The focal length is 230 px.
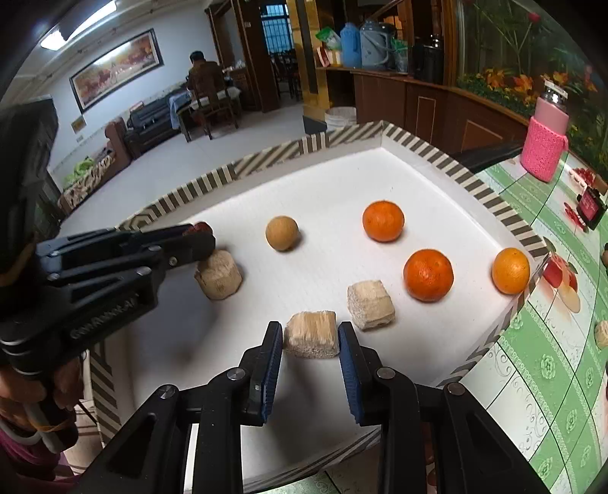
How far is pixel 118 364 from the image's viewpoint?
0.119 metres

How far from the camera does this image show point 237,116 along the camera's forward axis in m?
2.666

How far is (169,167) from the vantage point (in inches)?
86.70

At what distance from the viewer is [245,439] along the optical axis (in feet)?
0.331

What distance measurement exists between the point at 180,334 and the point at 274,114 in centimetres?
341.3

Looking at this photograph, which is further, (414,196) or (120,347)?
(414,196)

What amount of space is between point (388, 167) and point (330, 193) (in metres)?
0.079

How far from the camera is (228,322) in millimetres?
143

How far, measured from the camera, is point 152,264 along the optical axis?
9.9cm

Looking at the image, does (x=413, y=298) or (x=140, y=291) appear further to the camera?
(x=413, y=298)

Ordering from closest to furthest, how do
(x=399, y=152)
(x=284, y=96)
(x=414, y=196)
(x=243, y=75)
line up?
(x=414, y=196), (x=399, y=152), (x=243, y=75), (x=284, y=96)

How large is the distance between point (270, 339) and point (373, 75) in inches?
59.44

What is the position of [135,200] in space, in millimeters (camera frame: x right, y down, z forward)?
(-1781, -733, 1893)

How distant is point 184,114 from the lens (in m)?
2.376

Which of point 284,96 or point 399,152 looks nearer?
point 399,152

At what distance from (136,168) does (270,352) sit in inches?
149.64

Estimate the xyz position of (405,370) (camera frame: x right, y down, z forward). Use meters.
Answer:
(0.056, 0.056, 0.115)

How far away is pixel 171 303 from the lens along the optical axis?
0.155 metres

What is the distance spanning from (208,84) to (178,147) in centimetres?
103.5

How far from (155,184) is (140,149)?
6.061 feet

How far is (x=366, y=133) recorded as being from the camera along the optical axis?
0.729ft

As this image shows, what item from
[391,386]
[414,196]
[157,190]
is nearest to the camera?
[391,386]

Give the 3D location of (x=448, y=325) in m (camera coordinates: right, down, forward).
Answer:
(0.090, 0.035, 0.126)
